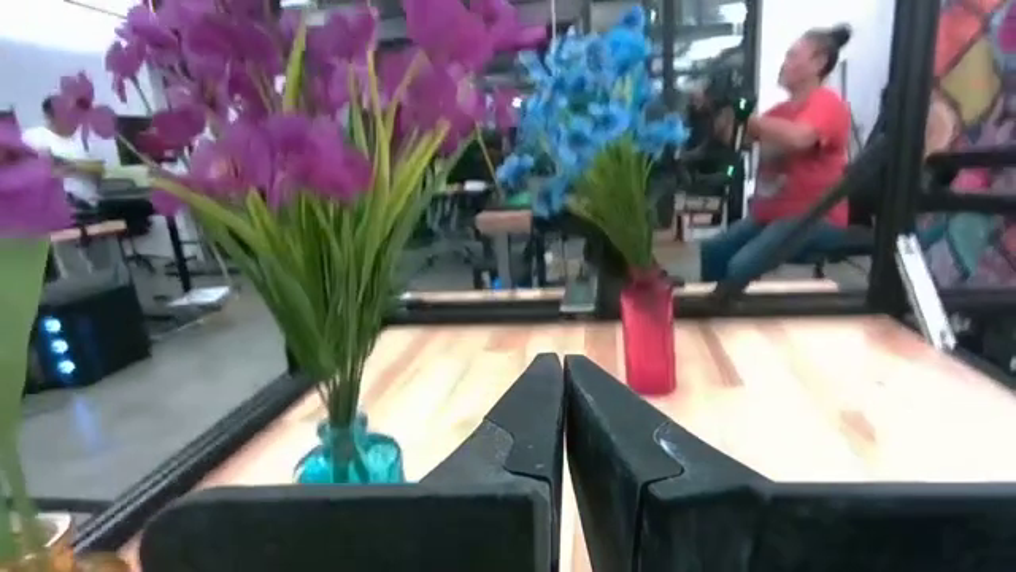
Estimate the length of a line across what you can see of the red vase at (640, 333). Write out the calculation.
True size ≈ 4.9 cm
Edge pixels: (623, 334), (672, 332)
Apparent size = √((672 - 623)² + (334 - 332)²) = 49 px
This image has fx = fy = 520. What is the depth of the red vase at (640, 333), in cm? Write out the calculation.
Depth = focal length · true size / apparent size = 520 · 4.9 / 49 = 52.0 cm
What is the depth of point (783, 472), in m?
0.397
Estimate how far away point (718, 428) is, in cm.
46.5
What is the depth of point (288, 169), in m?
0.158
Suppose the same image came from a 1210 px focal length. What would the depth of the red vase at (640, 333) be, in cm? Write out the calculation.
Depth = focal length · true size / apparent size = 1210 · 4.9 / 49 = 121.0 cm
